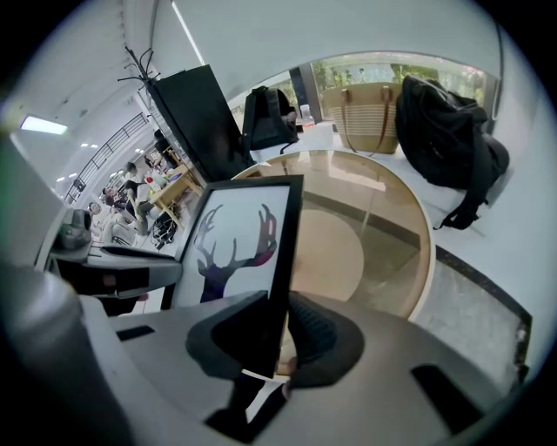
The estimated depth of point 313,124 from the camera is 54.9 centimeters.
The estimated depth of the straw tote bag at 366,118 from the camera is 34.4 centimeters.
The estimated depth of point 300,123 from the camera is 74.5 centimeters.
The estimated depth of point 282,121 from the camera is 61.3 centimeters.
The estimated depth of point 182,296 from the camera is 12.5 centimeters.
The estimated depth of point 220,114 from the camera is 63.8 centimeters.
